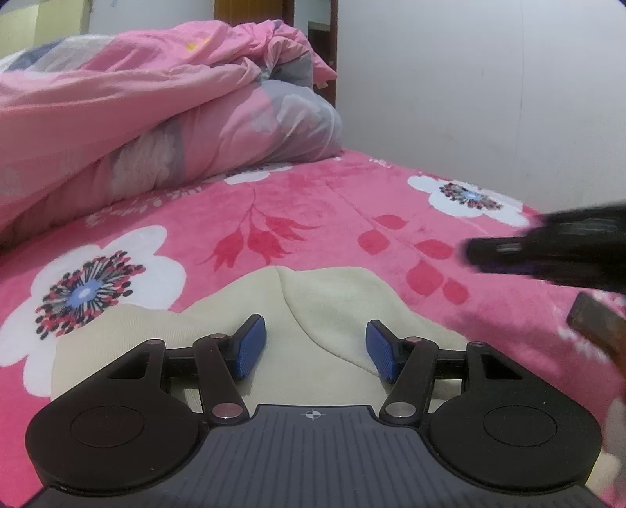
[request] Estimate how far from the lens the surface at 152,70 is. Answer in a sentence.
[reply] The distance from the camera to the surface at 152,70 is 313 millimeters.
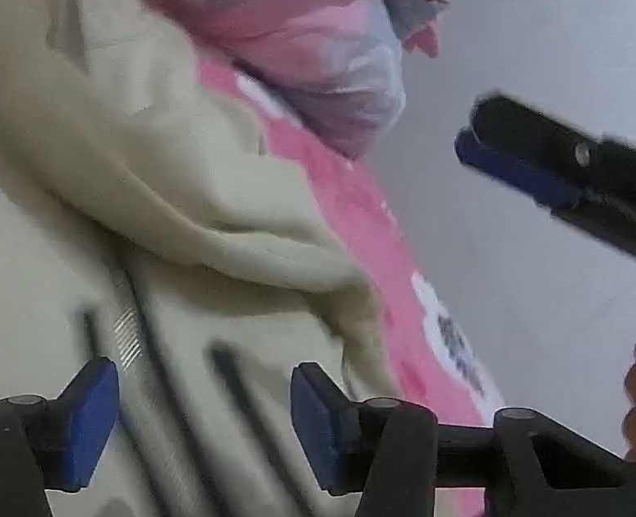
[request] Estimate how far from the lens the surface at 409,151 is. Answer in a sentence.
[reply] The distance from the camera to the surface at 409,151 is 1811 millimeters.
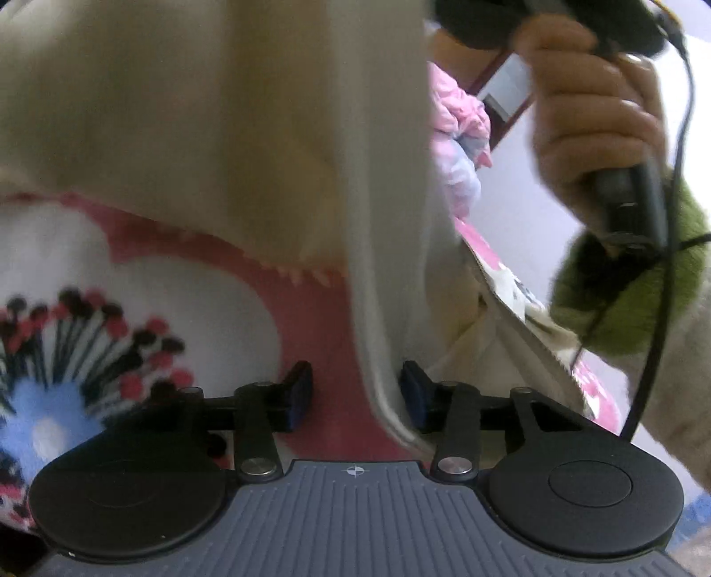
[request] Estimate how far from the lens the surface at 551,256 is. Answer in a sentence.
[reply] The distance from the camera to the surface at 551,256 is 1482 millimeters.
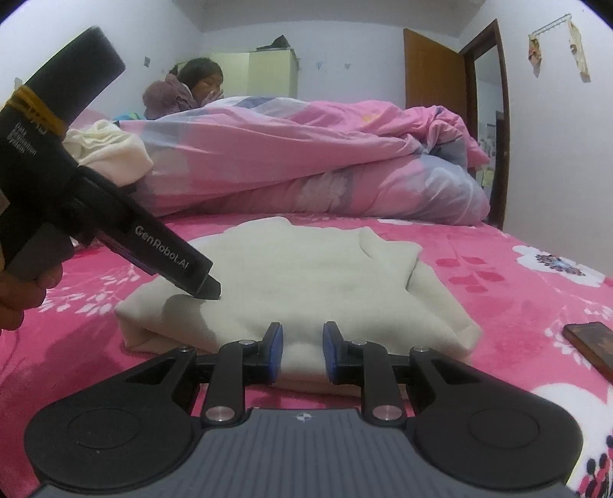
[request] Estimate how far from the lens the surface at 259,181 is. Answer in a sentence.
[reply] The distance from the camera to the surface at 259,181 is 659 millimeters.
